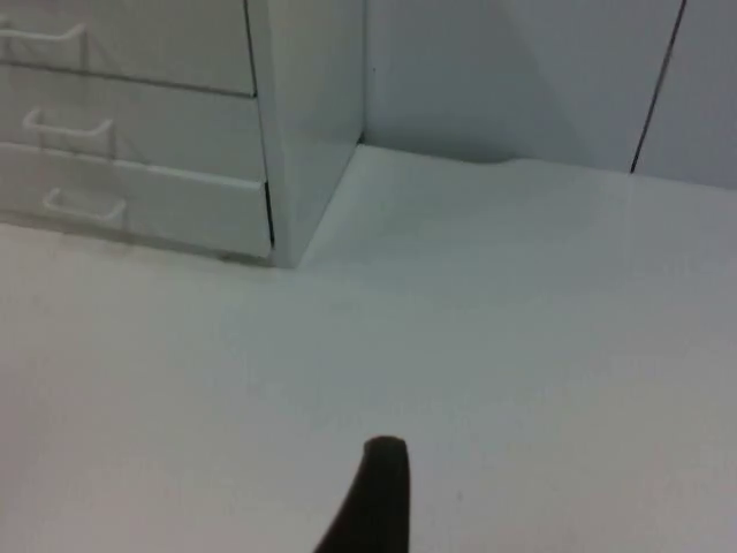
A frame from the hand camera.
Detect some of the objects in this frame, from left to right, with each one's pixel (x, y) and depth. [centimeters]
- white drawer cabinet: [215, 126]; 52.6 cm
- white drawer cabinet: [691, 136]; 69.9 cm

